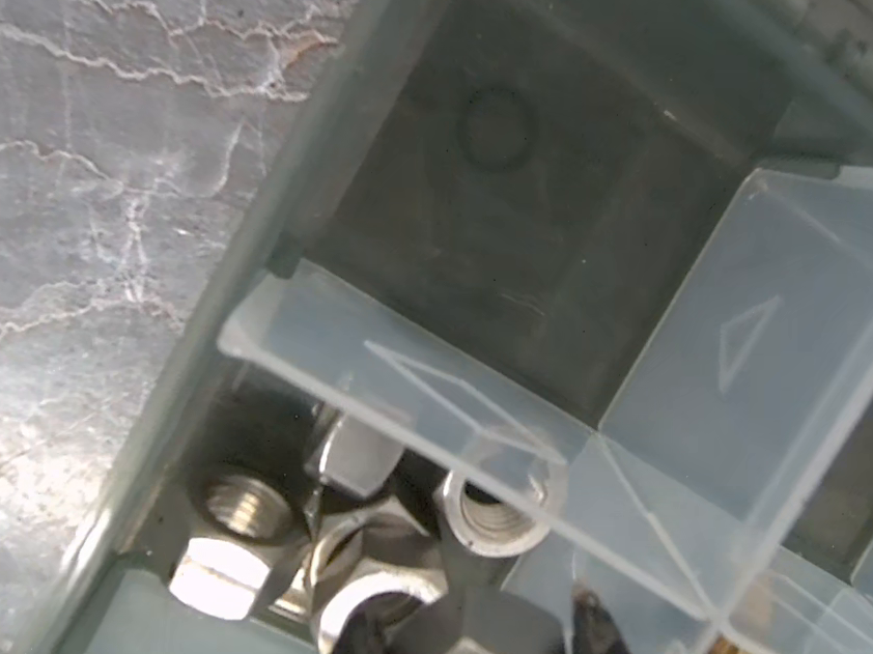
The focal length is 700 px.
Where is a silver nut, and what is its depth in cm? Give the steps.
Pixel: (245, 548)
Opposite edges: (192, 533), (295, 564)
Size in pixels = √((295 − 192)² + (564 − 533)²) = 108 px
Actual size ≈ 1.9 cm
Depth = focal length × actual size / size in pixels = 700 × 1.9 / 108 = 12.3 cm
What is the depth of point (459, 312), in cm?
13.8
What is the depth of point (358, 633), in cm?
8.8
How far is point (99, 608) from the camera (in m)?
0.122
